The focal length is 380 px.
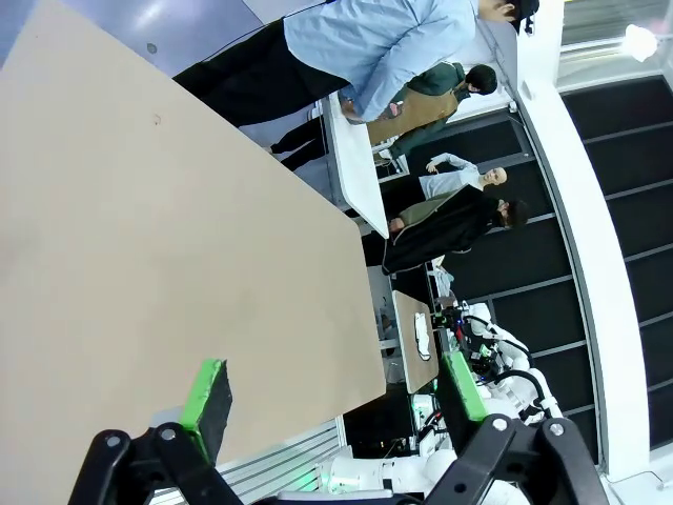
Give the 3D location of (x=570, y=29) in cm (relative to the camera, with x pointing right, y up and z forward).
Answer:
(315.6, 306.7, 375.4)

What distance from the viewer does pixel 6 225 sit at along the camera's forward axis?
26.5cm

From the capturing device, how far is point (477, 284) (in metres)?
4.949

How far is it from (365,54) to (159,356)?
106.5 centimetres

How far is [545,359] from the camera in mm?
4316

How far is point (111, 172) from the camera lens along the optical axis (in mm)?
408

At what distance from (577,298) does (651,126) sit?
2774 millimetres

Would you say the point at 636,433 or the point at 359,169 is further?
the point at 636,433

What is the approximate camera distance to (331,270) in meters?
1.010

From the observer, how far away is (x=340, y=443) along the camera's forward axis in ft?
3.692

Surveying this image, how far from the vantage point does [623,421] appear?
11.088ft

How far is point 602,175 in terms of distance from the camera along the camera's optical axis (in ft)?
13.543

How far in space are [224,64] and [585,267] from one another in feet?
15.067

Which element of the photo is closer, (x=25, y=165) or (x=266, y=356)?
(x=25, y=165)

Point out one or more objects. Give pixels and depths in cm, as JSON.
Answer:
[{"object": "tan table", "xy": [127, 264], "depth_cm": 40.9}]

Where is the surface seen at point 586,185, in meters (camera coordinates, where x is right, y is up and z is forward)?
(3.292, 0.956, 4.188)

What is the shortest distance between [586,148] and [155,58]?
5.123 metres
